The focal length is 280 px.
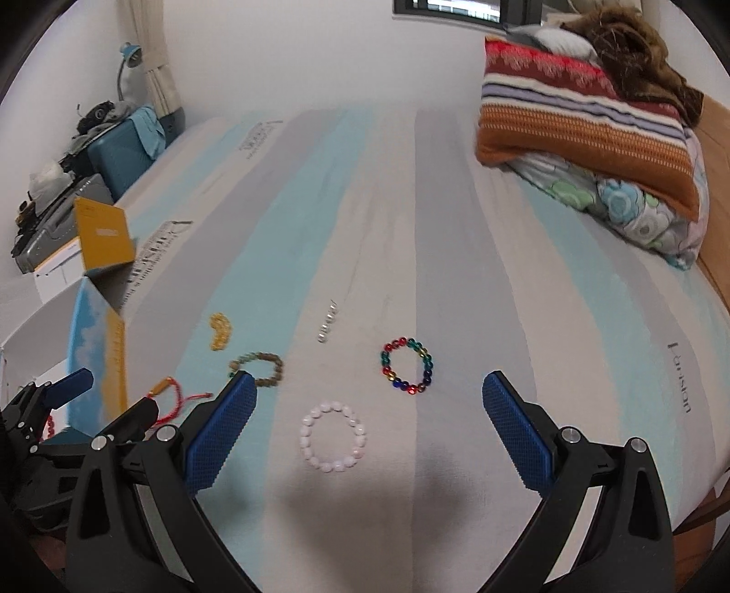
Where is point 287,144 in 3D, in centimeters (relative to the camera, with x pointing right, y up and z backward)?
(-26.1, 46.7, -74.1)

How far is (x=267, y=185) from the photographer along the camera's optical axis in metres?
0.593

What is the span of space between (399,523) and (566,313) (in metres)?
0.363

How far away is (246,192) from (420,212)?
0.401 meters

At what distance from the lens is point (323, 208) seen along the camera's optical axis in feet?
1.708

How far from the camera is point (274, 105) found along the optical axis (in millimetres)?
902

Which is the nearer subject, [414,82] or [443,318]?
[443,318]

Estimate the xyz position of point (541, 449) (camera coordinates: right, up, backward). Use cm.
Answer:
(4.8, -4.4, -6.1)

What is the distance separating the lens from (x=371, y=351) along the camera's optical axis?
32.0 cm

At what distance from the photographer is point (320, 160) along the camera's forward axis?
663 millimetres

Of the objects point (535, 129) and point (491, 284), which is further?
point (535, 129)

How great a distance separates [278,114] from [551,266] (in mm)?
1046

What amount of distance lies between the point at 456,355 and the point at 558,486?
0.277m

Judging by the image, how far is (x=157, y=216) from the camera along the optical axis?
0.539 m

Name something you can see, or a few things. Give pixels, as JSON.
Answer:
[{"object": "multicolour bracelet", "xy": [406, 365]}, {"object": "pale pink bead bracelet", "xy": [333, 436]}]

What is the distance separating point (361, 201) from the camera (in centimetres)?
53.8

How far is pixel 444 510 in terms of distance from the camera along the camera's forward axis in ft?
0.674

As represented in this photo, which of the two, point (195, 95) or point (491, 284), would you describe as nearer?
point (491, 284)
